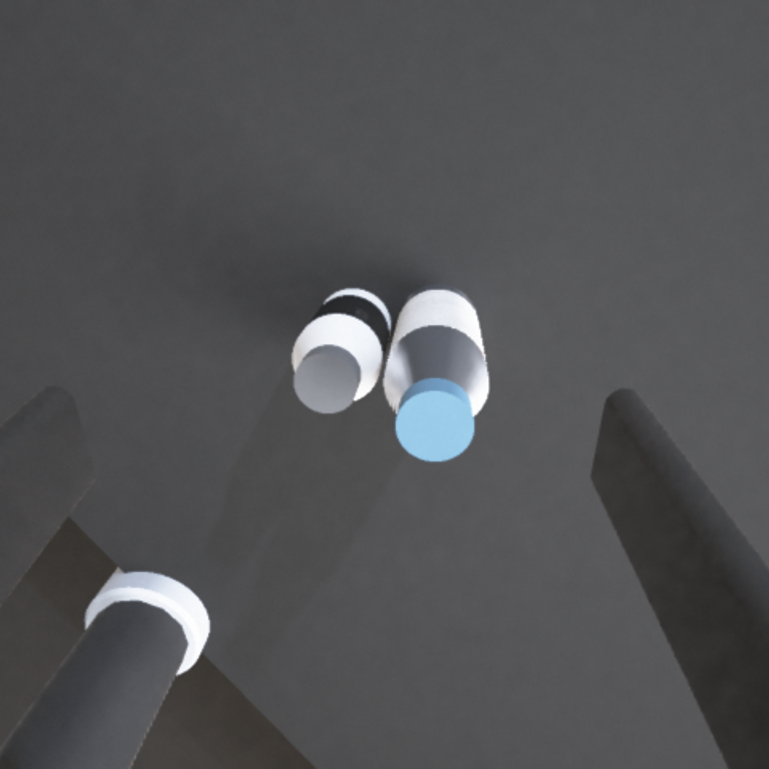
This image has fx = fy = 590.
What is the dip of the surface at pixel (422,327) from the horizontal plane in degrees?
90
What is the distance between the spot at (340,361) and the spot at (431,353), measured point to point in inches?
2
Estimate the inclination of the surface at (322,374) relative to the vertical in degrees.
90
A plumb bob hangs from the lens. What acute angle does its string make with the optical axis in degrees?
23
